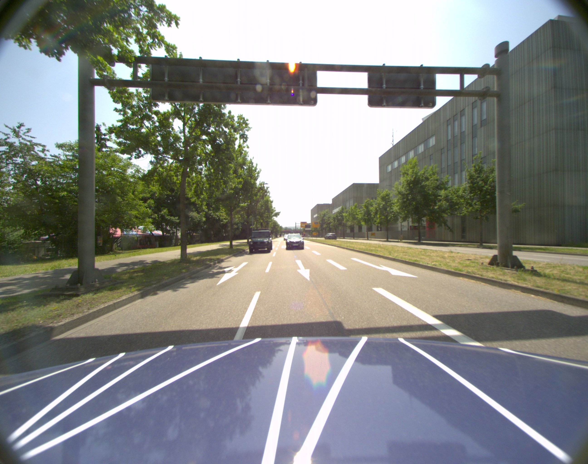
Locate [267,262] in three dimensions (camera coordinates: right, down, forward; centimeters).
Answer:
(-159, 164, 1192)

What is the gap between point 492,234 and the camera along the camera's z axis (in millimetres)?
27463

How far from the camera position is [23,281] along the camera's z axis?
708 centimetres

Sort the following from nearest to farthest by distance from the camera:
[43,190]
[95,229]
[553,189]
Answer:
1. [43,190]
2. [95,229]
3. [553,189]

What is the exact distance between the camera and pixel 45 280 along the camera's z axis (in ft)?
24.1

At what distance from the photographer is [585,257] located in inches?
516

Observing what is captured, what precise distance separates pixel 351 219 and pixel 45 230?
5797cm

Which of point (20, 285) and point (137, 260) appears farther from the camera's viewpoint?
point (137, 260)

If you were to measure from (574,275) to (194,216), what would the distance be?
35.2 m

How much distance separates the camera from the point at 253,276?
829 centimetres

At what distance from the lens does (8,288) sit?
6299 mm

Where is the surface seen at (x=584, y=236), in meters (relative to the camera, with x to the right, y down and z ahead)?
(29.90, 0.22, 21.33)

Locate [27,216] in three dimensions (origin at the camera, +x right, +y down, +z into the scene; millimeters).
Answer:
(-19718, -1342, 15209)

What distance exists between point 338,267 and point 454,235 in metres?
33.8

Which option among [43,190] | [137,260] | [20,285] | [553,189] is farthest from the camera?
[553,189]

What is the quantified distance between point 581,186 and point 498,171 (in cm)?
2782

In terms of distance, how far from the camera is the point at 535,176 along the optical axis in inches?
893

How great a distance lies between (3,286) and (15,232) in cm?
1075

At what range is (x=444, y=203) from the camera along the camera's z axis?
85.2ft

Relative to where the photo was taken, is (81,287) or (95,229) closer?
(81,287)

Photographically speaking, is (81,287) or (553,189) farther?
(553,189)

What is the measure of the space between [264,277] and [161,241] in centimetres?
2953

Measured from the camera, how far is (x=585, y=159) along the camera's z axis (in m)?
21.3
